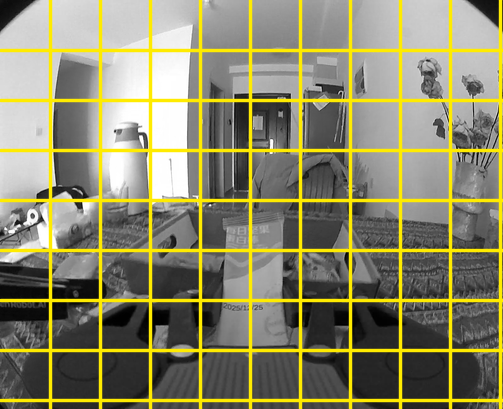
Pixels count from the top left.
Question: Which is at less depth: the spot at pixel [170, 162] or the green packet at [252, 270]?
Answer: The green packet at [252, 270]

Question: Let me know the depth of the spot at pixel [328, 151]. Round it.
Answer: 10ft

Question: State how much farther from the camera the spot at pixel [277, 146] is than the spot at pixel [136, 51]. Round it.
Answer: 8ft

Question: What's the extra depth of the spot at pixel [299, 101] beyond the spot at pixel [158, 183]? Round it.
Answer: 4ft

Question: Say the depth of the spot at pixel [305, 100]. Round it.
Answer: 9ft

